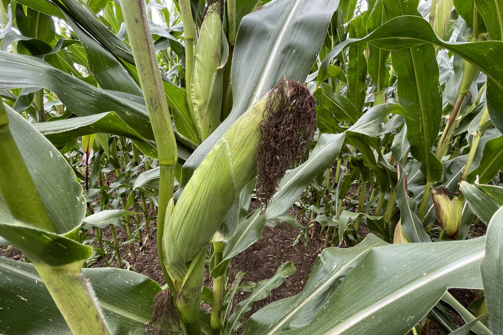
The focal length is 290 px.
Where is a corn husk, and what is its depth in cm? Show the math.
Position in the image: (226, 186)
Edge pixels: (176, 305), (291, 82)
Size in the image = sqrt((291 - 176)**2 + (305 - 82)**2) = 251 px
True size ~ 26.0 cm
Distance from the camera = focal length * true size / size in the image = 290 * 26.0 / 251 = 30.0 cm
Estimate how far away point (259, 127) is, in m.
0.283
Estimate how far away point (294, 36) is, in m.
0.404
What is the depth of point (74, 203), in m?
0.238
